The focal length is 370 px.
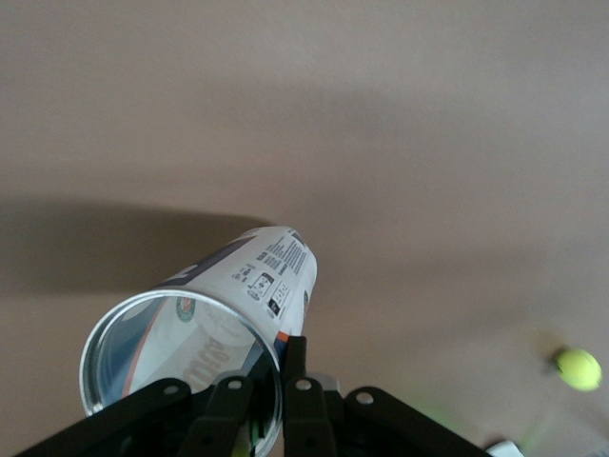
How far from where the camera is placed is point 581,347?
2.394ft

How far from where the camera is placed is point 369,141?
34.6 cm

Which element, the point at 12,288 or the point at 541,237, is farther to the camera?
the point at 541,237

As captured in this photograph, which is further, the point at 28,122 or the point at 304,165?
the point at 304,165

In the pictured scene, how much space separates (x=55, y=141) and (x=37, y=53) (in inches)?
2.10

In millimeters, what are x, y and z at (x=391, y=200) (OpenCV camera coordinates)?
(88, -33, 385)

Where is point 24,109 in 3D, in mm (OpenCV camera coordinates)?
(-182, -79, 234)

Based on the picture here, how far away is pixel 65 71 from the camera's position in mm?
235

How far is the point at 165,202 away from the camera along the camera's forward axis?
0.962 ft

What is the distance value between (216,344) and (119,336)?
5.7 cm

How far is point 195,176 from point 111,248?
8.7 centimetres

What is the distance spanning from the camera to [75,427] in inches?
3.76

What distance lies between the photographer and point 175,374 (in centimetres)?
17.5

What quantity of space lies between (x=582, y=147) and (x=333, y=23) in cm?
39.1

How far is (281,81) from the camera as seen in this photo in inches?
11.49

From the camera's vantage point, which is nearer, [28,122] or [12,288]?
[28,122]

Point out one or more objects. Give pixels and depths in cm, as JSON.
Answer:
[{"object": "tennis can", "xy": [249, 282], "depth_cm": 15.3}]

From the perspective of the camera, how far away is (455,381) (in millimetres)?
585
